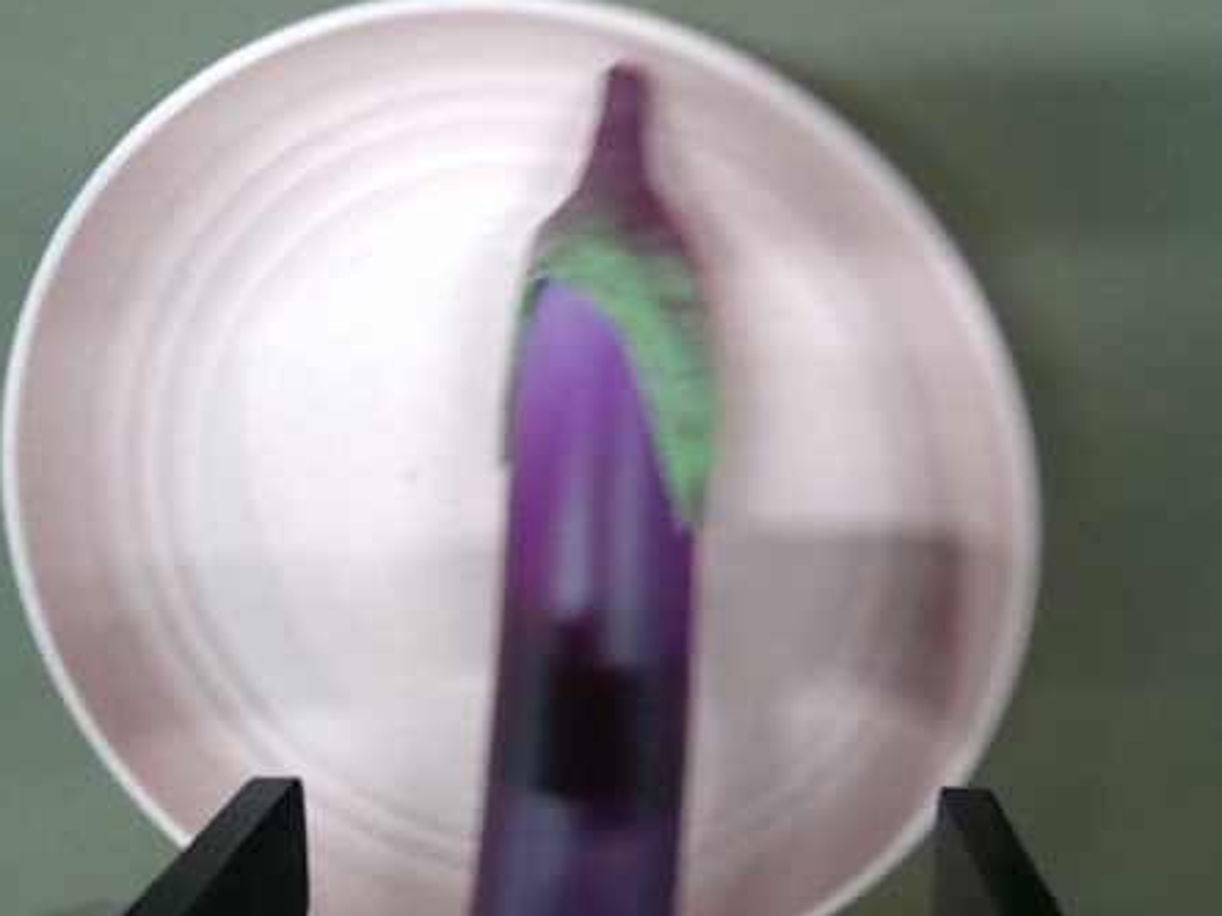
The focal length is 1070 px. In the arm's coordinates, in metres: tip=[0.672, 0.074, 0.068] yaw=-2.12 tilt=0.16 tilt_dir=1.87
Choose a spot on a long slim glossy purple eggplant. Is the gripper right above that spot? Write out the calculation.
Long slim glossy purple eggplant: at (575, 889)
Where the gripper would land: (641, 786)
Offset right in the image ≈ -0.011 m
Offset up in the image ≈ -0.017 m
Image right, in the arm's axes = (cos(yaw), sin(yaw)) = (cos(-2.12), sin(-2.12)) = (-0.522, -0.853)
Image up, in the arm's axes = (-sin(yaw), cos(yaw)) = (0.853, -0.522)
Move = offset right × image right + offset up × image up = -0.011 × (-0.522, -0.853) + (-0.017) × (0.853, -0.522) = (-0.009, 0.018) m
New position = tip + move = (0.672, 0.074) + (-0.009, 0.018) = (0.663, 0.092) m
Distance to move = √((-0.009)² + 0.018²) = 0.02012 m
Lined up (within 0.02 m)? 0.02012 ≥ 0.02, so no
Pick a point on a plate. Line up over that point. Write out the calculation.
Plate: at (255, 475)
Where the gripper would land: (641, 786)
Offset right in the image ≈ -0.087 m
Offset up in the image ≈ 0.043 m
Image right, in the arm's axes = (cos(yaw), sin(yaw)) = (cos(-2.12), sin(-2.12)) = (-0.522, -0.853)
Image up, in the arm's axes = (-sin(yaw), cos(yaw)) = (0.853, -0.522)
Move = offset right × image right + offset up × image up = -0.087 × (-0.522, -0.853) + 0.043 × (0.853, -0.522) = (0.082, 0.052) m
New position = tip + move = (0.672, 0.074) + (0.082, 0.052) = (0.754, 0.126) m
Distance to move = √(0.082² + 0.052²) = 0.097 m
Lined up already (within 0.02 m)? 0.097 ≥ 0.02, so no
